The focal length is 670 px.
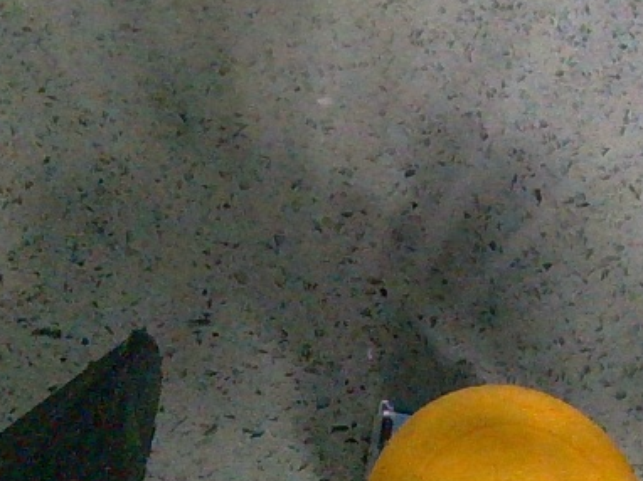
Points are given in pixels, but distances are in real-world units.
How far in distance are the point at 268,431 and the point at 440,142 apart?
9.0cm

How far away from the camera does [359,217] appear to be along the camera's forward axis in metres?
0.18

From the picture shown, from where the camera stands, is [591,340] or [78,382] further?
[591,340]

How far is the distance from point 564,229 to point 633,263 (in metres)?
0.02

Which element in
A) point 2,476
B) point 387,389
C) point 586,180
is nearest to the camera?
point 2,476

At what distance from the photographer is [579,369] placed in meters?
0.16

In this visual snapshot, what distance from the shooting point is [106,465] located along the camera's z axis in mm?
87

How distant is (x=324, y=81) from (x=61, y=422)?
13.5 centimetres

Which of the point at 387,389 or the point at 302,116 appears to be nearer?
the point at 387,389

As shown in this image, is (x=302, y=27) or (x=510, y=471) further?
(x=302, y=27)

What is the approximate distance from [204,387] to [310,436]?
0.089 feet

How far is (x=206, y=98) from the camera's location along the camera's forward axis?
191 mm

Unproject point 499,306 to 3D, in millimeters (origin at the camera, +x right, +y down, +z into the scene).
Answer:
(45, 17, 168)

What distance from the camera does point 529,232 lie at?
0.576ft

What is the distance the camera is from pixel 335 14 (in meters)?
0.20

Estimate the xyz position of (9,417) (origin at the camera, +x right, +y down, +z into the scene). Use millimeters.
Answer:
(-70, 40, 157)

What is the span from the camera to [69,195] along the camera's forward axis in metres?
0.18

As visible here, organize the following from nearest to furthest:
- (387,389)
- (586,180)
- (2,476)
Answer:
(2,476), (387,389), (586,180)

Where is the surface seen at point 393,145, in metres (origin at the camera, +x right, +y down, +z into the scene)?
(0.020, -0.027, 0.185)

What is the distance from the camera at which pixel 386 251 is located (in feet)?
0.57

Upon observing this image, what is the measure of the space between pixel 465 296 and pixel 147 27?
12.1 centimetres

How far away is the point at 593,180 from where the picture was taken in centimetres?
18.2

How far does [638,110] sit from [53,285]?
16.8cm
